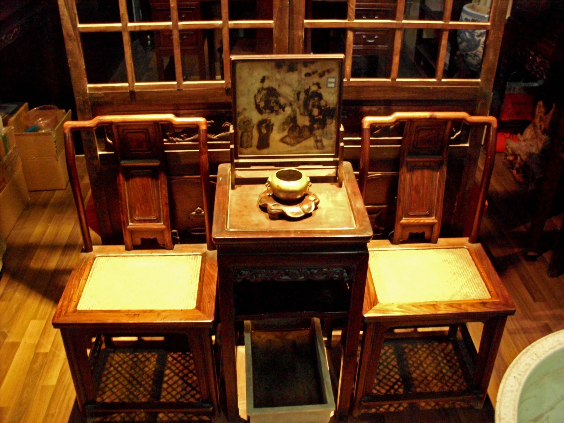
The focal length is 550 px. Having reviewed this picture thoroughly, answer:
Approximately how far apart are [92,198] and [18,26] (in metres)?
1.51

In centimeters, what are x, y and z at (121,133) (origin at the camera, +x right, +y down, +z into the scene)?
(-58, -28, 201)

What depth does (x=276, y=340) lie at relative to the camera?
2279 millimetres

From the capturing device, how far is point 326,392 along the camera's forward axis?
1.96 m

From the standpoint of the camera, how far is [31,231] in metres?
3.19

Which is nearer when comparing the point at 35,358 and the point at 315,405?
the point at 315,405

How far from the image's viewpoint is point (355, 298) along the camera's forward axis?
1.79 meters

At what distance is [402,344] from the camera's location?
96.3 inches

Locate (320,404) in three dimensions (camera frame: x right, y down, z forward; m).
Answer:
(0.14, 0.68, 1.96)

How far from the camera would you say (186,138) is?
2.15 m

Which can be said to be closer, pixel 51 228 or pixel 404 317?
pixel 404 317

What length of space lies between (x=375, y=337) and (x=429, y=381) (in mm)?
519

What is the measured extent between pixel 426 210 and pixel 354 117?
1.50 feet

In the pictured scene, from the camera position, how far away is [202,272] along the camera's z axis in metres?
2.03

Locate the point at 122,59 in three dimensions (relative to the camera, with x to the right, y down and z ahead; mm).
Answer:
(-655, -623, 2279)

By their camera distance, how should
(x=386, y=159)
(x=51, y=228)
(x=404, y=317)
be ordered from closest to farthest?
(x=404, y=317), (x=386, y=159), (x=51, y=228)

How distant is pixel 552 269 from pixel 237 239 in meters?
1.97

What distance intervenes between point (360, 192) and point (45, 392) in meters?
1.50

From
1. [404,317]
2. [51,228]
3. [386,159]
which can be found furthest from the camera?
[51,228]

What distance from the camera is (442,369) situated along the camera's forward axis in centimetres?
233

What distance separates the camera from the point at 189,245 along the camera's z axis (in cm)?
217

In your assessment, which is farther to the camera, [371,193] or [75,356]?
[371,193]

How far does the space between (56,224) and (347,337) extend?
2076 millimetres
